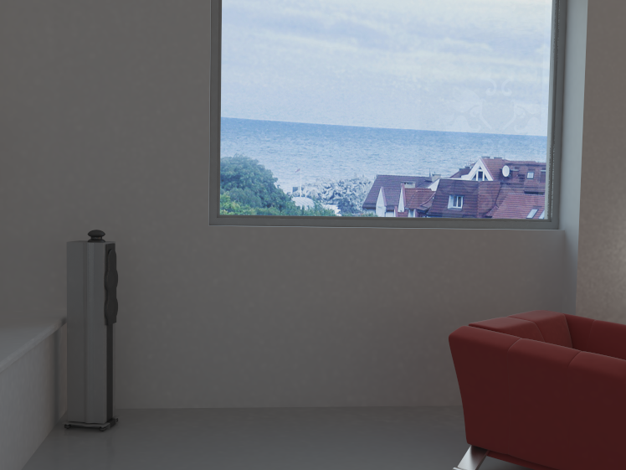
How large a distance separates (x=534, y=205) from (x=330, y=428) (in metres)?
2.09

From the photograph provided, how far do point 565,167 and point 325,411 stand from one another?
2307 mm

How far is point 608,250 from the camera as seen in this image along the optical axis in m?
4.91

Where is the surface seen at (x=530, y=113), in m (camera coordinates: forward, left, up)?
(5.14, -1.49, 0.83)

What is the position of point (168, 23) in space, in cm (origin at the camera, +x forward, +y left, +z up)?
(471, 92, 134)

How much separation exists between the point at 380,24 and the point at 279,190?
4.26 feet

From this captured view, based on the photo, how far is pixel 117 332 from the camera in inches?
188

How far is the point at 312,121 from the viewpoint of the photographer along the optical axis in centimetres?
497

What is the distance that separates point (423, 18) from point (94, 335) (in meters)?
2.96

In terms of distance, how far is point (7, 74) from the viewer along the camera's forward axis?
4619 millimetres

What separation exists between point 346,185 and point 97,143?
1646mm

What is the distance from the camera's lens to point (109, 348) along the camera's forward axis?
439 centimetres

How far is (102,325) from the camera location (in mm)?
4308

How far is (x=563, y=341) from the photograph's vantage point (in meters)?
4.24

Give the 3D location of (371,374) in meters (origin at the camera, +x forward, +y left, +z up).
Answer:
(4.98, -0.39, -0.93)

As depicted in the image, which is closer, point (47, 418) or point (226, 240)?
point (47, 418)

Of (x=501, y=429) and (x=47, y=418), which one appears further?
(x=47, y=418)

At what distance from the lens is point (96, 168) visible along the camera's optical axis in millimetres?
4710

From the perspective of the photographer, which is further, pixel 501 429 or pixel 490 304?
pixel 490 304

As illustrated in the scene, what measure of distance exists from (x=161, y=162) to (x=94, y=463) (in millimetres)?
1904

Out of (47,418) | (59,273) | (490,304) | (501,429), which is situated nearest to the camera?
(501,429)

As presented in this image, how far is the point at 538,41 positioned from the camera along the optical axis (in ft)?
16.8

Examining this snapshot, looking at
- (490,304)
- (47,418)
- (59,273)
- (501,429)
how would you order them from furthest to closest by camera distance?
(490,304) > (59,273) > (47,418) > (501,429)
